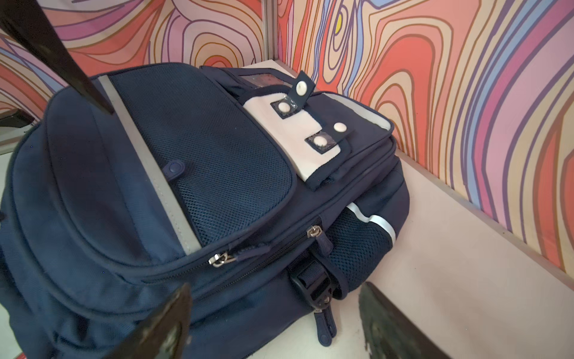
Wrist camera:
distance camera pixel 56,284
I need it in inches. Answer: 5.1 in
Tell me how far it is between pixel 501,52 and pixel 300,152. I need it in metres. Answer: 0.284 m
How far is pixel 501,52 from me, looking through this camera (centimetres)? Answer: 24.6 cm
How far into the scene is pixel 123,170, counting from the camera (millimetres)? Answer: 156 mm
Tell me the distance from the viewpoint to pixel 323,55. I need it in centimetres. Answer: 50.1 cm
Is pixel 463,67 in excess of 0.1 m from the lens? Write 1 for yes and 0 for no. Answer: 1
